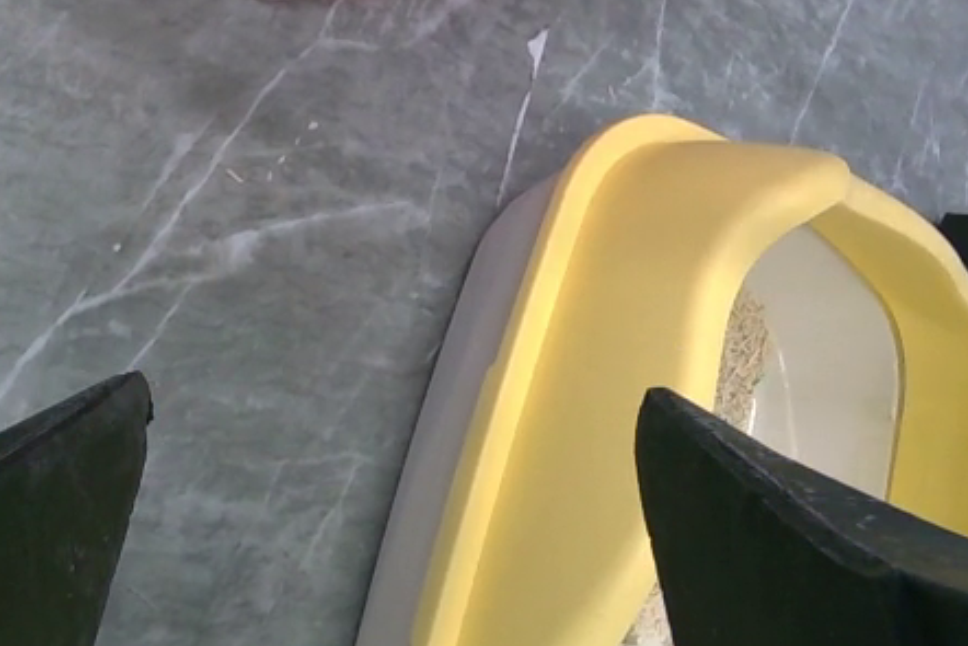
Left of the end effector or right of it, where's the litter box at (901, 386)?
right
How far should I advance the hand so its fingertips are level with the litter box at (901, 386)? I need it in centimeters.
17.7 cm
